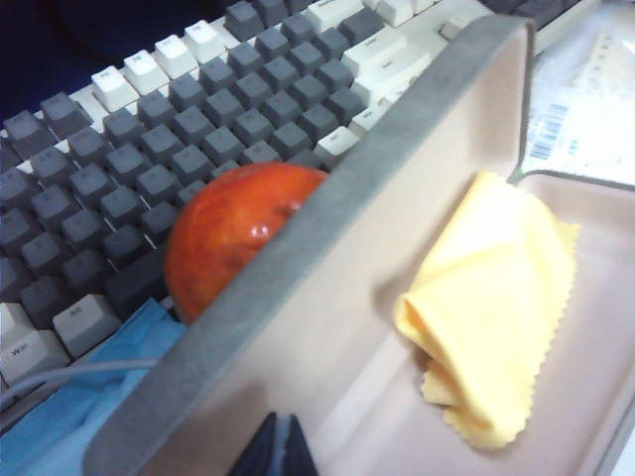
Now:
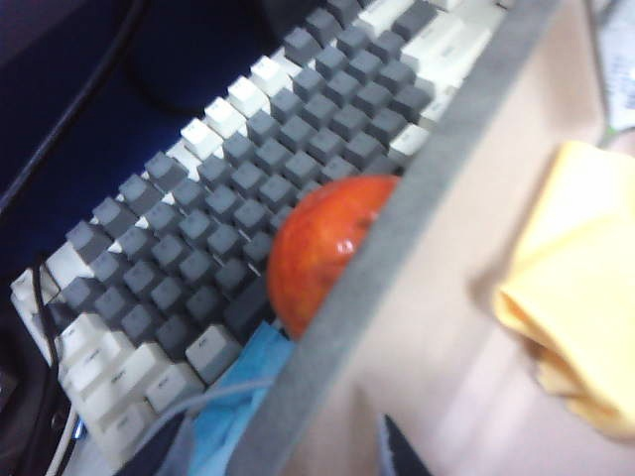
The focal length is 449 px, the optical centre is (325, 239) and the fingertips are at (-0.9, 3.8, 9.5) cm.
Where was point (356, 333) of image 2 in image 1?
[263, 318]
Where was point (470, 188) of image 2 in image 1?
[398, 195]
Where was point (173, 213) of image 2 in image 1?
[64, 163]
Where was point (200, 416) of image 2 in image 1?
[59, 391]
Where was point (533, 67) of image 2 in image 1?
[471, 92]
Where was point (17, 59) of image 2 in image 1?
out of view
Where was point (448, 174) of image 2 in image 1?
[381, 174]
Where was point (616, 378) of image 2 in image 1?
[493, 394]
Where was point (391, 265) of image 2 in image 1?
[310, 254]
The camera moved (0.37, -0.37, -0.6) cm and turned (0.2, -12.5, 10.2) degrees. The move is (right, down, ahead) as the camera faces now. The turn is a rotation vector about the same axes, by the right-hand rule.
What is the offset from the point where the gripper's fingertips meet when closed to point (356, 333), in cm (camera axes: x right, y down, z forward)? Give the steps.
In image 1: (263, 318)
Lens distortion: small
Without the rotation = (263, 318) rotated by (-0.2, 12.5, -10.2) degrees = (376, 320)
Parallax in x = 376 − 356 = 20 px
Pixels from centre = 376 − 325 = 51 px
Depth = (focal length × move right − pixels from centre × move ahead) ÷ parallax = (449 × 0.37 − 51 × (-0.6)) ÷ 20 = (166.13 − (-30.6)) ÷ 20 = 196.73 ÷ 20 = 9.8 cm
Right of the camera = (x − centre x) × depth ÷ focal length = (356 − 325) × 9.8 ÷ 449 = 0.7 cm
Down from the camera = (y − centre y) × depth ÷ focal length = (333 − 239) × 9.8 ÷ 449 = 2.1 cm
From the fingertips = (right, down, depth) − fingertips = (0.7, 2.1, 9.8) − (-0.9, 3.8, 9.5) = (1.6, -1.7, 0.3) cm
Between the fingers? maybe
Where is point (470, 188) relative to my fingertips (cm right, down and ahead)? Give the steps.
In image 1: (398, 195)
Lens distortion: small
Without the rotation = (398, 195) rotated by (-0.2, 12.5, -10.2) degrees = (494, 172)
Parallax in x = 494 − 470 = 24 px
Pixels from centre = 494 − 325 = 169 px
Depth = (focal length × move right − pixels from centre × move ahead) ÷ parallax = (449 × 0.37 − 169 × (-0.6)) ÷ 24 = (166.13 − (-101.4)) ÷ 24 = 267.53 ÷ 24 = 11.1 cm
Right of the camera = (x − centre x) × depth ÷ focal length = (470 − 325) × 11.1 ÷ 449 = 3.6 cm
Down from the camera = (y − centre y) × depth ÷ focal length = (188 − 239) × 11.1 ÷ 449 = -1.3 cm
From the fingertips = (right, down, depth) − fingertips = (3.6, -1.3, 11.1) − (-0.9, 3.8, 9.5) = (4.5, -5.1, 1.6) cm
Between the fingers? no
